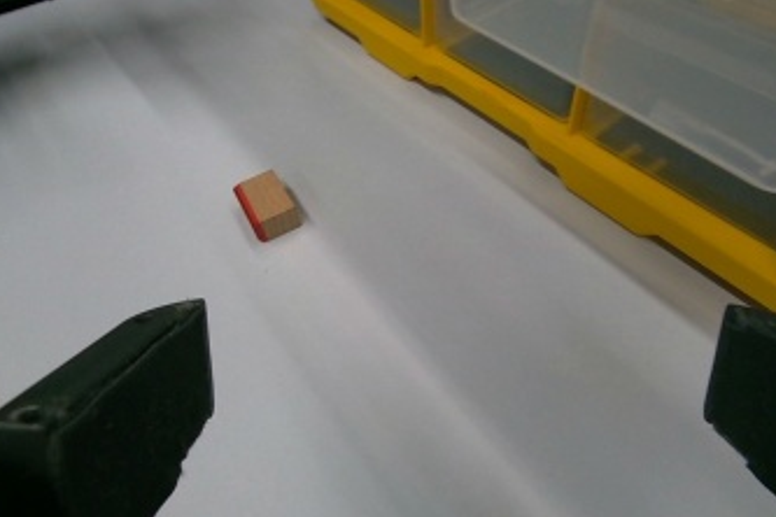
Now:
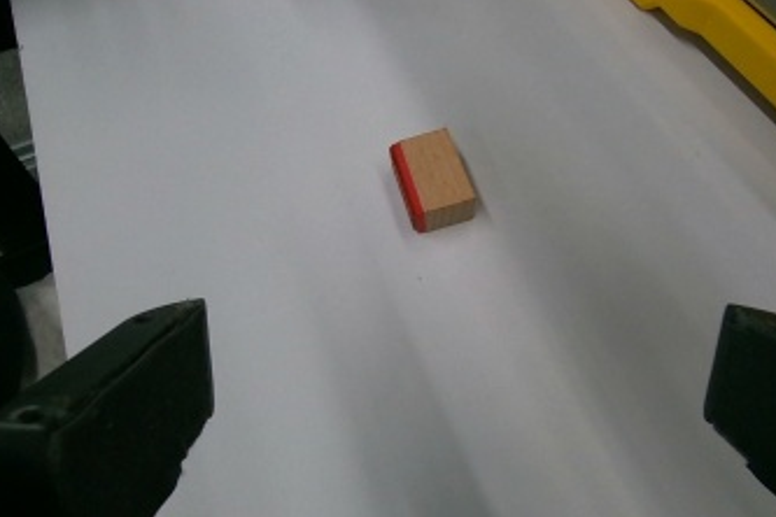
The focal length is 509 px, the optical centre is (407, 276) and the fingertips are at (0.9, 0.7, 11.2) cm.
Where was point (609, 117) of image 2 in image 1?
[390, 146]
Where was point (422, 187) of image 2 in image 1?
[258, 208]
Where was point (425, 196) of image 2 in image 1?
[260, 213]
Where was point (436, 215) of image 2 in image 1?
[271, 224]
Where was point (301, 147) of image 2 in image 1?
[168, 202]
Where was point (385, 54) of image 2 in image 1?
[225, 132]
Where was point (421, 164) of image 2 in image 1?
[255, 194]
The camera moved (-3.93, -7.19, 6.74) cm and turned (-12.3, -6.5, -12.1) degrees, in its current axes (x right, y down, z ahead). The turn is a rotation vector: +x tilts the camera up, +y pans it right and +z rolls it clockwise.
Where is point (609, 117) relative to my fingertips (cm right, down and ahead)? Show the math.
Same point in image 1: (390, 146)
Lens distortion: small
Corrected for the turn = (390, 146) rotated by (12.3, 6.5, 12.1) degrees = (491, 26)
Parallax in x = 491 − 609 = -118 px
Pixels from centre = 491 − 407 = 84 px
Depth = (focal length × move right − pixels from centre × move ahead) ÷ parallax = (509 × (-3.93) − 84 × 6.74) ÷ (-118) = (-2000.37 − 566.16) ÷ (-118) = -2566.53 ÷ (-118) = 21.8 cm
Right of the camera = (x − centre x) × depth ÷ focal length = (609 − 407) × 21.8 ÷ 509 = 8.7 cm
Down from the camera = (y − centre y) × depth ÷ focal length = (117 − 276) × 21.8 ÷ 509 = -6.8 cm
Offset = (right, down, depth) − fingertips = (8.7, -6.8, 21.8) − (0.9, 0.7, 11.2) = (7.8, -7.5, 10.6) cm
Between the fingers? no
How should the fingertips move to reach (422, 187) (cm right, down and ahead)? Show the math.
Same point in image 1: (258, 208)
Lens distortion: small
Corrected for the turn = (258, 208) rotated by (12.3, 6.5, 12.1) degrees = (342, 70)
Parallax in y = 70 − 187 = -117 px
Pixels from centre = 70 − 276 = -206 px
Depth = (focal length × move down − pixels from centre × move ahead) ÷ parallax = (509 × (-7.19) − (-206) × 6.74) ÷ (-117) = (-3659.71 − (-1388.44)) ÷ (-117) = -2271.27 ÷ (-117) = 19.4 cm
Right of the camera = (x − centre x) × depth ÷ focal length = (422 − 407) × 19.4 ÷ 509 = 0.6 cm
Down from the camera = (y − centre y) × depth ÷ focal length = (187 − 276) × 19.4 ÷ 509 = -3.4 cm
Offset = (right, down, depth) − fingertips = (0.6, -3.4, 19.4) − (0.9, 0.7, 11.2) = (-0.3, -4.1, 8.2) cm
Between the fingers? no
